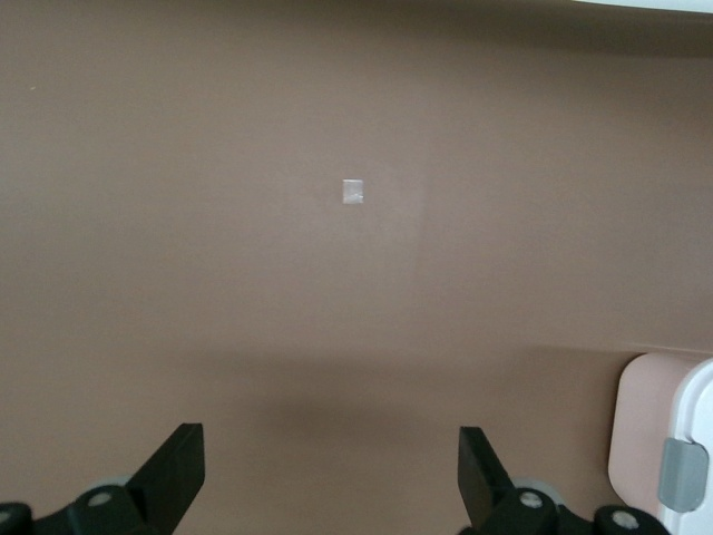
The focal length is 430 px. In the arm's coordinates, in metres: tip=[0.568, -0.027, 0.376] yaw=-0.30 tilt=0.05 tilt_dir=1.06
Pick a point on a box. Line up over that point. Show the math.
Box: pixel (691, 424)
Spot straight below the gripper: (348, 313)
Gap right in the image ~ 0.315 m
Gap up in the image ~ -0.091 m
Image right, in the arm's axes = (cos(yaw), sin(yaw)) = (cos(-0.30), sin(-0.30)) = (0.955, -0.296)
Image up, in the arm's axes = (-sin(yaw), cos(yaw)) = (0.296, 0.955)
Move = gap right * image right + gap up * image up = 0.315 * (0.955, -0.296) + (-0.091) * (0.296, 0.955) = (0.274, -0.180) m
Goal = tip + move = (0.568, -0.027) + (0.274, -0.180) = (0.842, -0.207) m
Distance to move = sqrt(0.274**2 + (-0.180)**2) = 0.328 m
Lined up before the move (within 0.02 m)? 0.328 >= 0.02, so no
